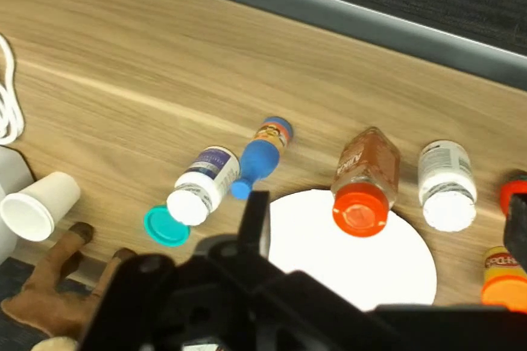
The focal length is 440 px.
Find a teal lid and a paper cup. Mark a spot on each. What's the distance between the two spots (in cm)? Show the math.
Teal lid: pixel (166, 230), depth ≈ 47.2 cm
Paper cup: pixel (32, 209), depth ≈ 50.1 cm
Offset in the image plane ≈ 16.2 cm
Depth offset = 50.1 - 47.2 = 2.9 cm
Distance = sqrt(offset in the image plane^2 + depth offset^2) = sqrt(16.2^2 + 2.9^2) = 16.5 cm
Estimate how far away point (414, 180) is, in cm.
43.7
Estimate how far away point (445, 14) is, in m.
1.369
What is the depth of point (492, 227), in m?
0.443
